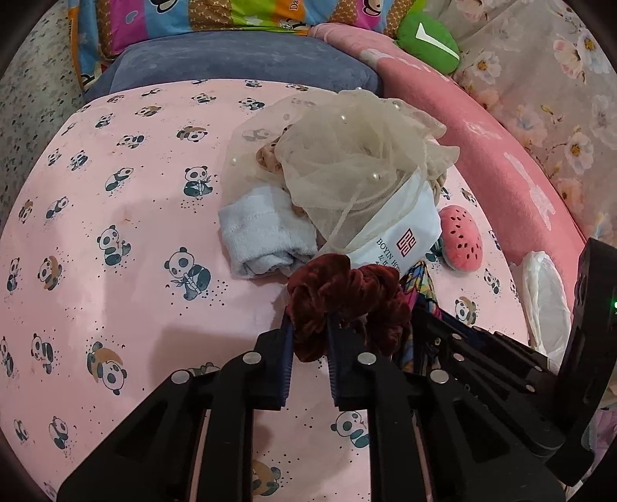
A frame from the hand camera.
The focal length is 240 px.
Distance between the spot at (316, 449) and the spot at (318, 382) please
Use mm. 48 millimeters.
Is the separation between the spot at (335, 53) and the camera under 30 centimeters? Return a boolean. False
